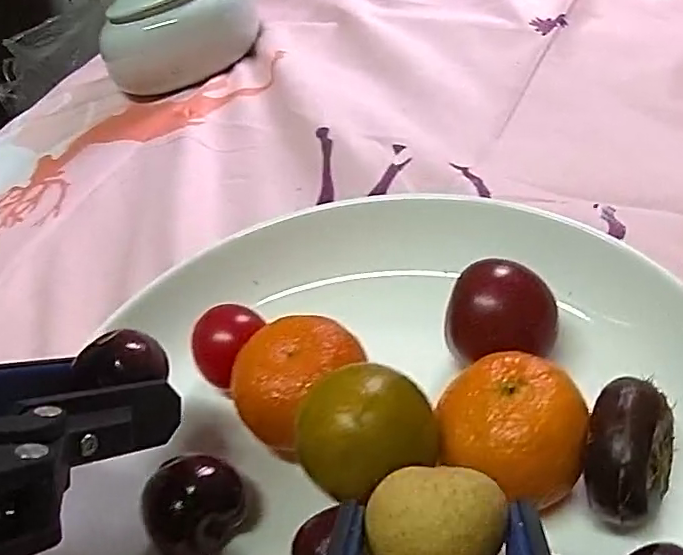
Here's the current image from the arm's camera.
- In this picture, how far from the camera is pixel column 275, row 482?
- The camera is 19.8 centimeters from pixel column 275, row 482.
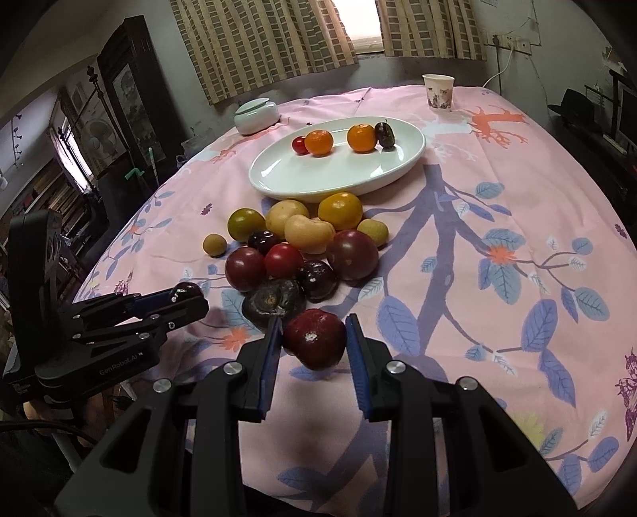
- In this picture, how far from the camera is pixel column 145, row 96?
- The camera is 109.7 centimeters from pixel column 145, row 96.
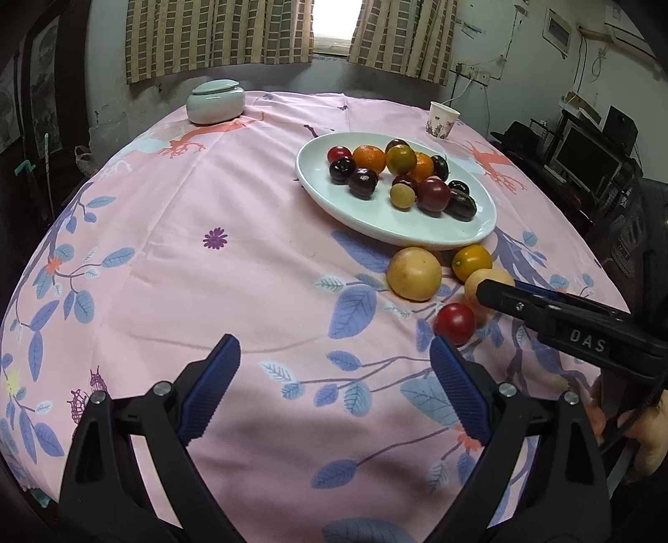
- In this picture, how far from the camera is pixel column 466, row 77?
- The camera is 93.4 centimeters from pixel column 466, row 77.
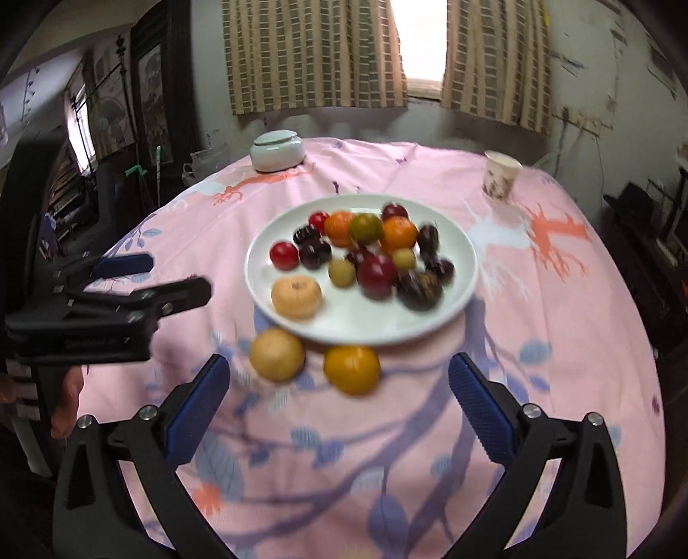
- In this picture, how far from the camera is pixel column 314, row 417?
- The camera is 18.2 centimeters from pixel column 314, row 417.
